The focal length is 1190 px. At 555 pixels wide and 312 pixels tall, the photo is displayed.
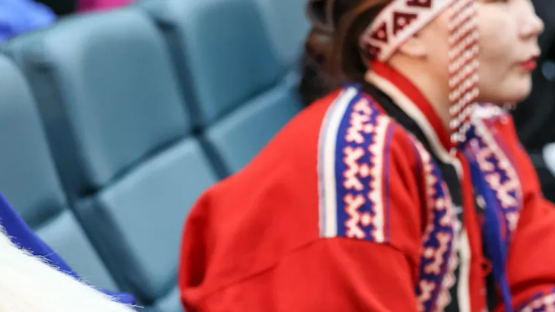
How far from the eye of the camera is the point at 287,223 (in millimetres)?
1315

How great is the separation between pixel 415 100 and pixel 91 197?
0.53 metres

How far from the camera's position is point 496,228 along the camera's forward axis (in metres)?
1.54

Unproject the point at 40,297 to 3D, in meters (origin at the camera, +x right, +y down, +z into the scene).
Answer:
(-0.21, 0.12, 1.02)

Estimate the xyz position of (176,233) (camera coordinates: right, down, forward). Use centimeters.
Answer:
(-16, 12, 186)

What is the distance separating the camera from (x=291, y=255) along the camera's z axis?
1296 millimetres

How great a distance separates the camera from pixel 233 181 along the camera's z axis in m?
1.42

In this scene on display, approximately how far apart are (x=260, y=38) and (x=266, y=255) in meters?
0.99

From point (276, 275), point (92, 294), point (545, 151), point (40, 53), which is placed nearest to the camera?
point (92, 294)

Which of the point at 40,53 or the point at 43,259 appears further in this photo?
the point at 40,53

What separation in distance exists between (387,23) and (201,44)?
24.9 inches

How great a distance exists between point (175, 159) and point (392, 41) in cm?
60

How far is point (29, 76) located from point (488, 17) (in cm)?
62

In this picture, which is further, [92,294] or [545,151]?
[545,151]

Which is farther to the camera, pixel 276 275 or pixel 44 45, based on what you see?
pixel 44 45

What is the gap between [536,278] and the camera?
62.4 inches

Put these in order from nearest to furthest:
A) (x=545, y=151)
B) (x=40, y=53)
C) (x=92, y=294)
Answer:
1. (x=92, y=294)
2. (x=40, y=53)
3. (x=545, y=151)

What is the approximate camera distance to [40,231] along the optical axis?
1583mm

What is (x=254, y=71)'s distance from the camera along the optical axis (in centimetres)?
224

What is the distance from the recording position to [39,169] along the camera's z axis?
5.22ft

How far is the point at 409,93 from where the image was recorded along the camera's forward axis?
1.45 m

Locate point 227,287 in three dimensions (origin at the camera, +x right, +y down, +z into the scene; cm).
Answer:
(-6, 15, 135)

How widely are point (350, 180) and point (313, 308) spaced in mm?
149
